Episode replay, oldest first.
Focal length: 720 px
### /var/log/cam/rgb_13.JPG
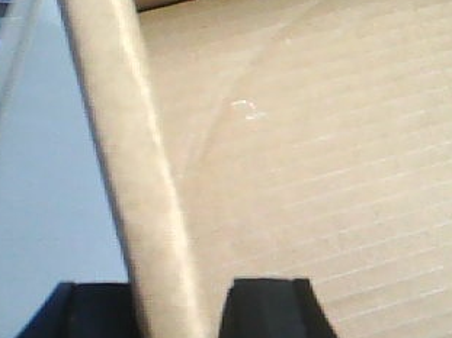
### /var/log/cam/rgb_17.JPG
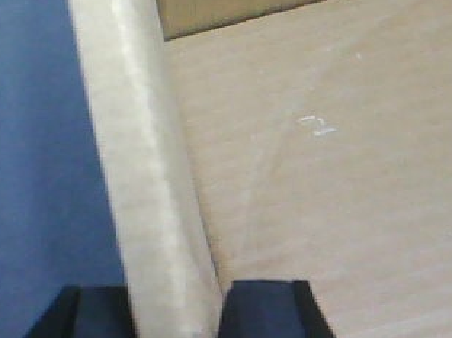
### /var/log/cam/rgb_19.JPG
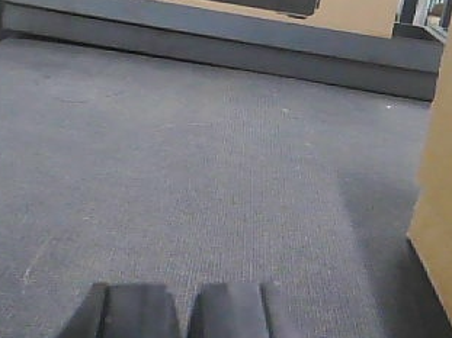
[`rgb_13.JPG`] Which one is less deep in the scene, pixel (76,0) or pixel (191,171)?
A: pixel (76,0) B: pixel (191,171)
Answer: A
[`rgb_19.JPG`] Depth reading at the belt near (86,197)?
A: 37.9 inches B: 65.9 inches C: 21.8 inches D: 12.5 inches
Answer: C
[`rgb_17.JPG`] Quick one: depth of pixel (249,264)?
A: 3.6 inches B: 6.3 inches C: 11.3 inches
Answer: C
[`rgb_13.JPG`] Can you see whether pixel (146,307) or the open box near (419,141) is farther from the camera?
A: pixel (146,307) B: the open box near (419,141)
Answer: B
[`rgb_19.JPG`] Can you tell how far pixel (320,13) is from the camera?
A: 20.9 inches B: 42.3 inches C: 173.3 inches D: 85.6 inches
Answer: B
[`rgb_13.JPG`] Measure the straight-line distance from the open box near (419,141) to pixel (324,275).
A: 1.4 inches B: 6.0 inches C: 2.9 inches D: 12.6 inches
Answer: C
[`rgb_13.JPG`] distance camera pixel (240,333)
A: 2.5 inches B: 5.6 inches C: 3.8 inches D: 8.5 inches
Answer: C
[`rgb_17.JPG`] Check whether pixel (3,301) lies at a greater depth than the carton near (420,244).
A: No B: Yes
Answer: B
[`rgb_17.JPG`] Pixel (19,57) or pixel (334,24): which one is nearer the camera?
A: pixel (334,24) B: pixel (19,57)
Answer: A
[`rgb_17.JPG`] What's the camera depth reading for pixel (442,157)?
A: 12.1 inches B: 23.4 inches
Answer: A
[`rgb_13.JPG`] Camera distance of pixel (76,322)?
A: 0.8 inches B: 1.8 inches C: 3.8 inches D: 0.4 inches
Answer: C
